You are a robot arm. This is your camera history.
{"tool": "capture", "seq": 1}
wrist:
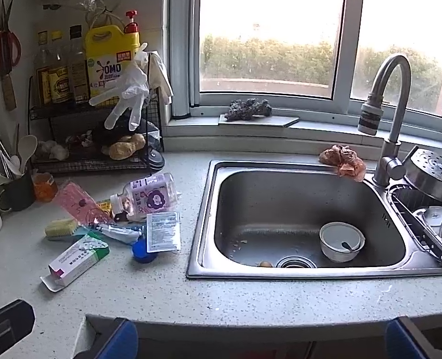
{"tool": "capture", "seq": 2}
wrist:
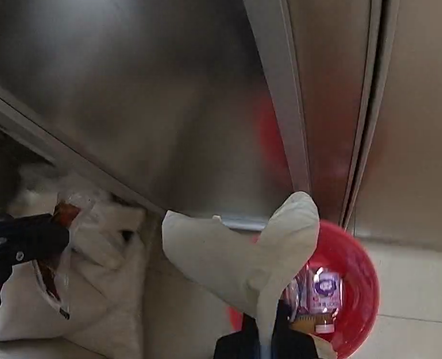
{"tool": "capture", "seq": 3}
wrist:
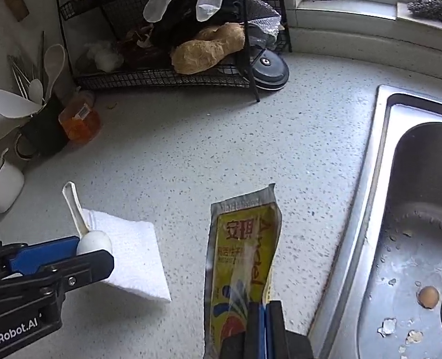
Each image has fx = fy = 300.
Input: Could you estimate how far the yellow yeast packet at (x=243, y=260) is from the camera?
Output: 13.4 centimetres
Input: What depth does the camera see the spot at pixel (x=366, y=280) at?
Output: 20.3 centimetres
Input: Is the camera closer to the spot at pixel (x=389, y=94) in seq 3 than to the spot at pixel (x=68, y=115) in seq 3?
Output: yes
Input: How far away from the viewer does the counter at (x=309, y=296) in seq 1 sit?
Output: 39.0 centimetres
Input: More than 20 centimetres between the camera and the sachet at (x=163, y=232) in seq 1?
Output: yes
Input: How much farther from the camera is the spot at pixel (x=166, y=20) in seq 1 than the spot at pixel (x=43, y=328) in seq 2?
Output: 26.9 centimetres
